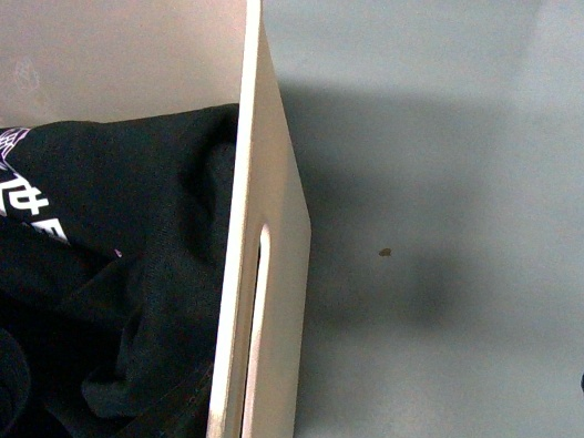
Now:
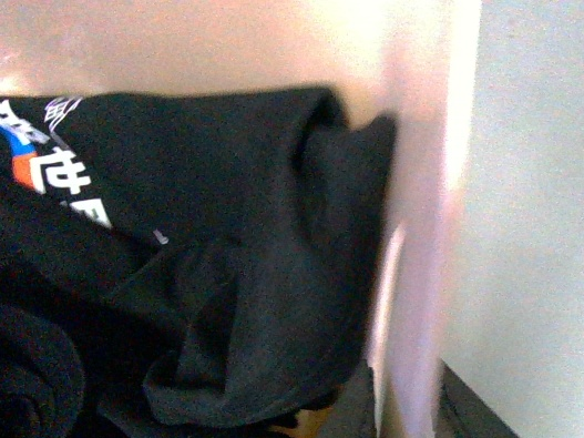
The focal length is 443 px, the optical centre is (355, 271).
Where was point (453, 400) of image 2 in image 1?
on the gripper
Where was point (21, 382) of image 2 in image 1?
out of view
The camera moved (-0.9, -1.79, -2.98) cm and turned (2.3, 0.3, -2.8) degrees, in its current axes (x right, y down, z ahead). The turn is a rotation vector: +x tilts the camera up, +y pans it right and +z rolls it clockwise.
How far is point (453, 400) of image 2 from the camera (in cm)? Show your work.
Same point in image 1: it moves with the camera, so can't triangulate
Depth by eye ≈ 8.4 cm
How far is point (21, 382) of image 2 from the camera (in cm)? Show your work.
Same point in image 1: out of view, so can't triangulate
Depth by eye ≈ 20.9 cm
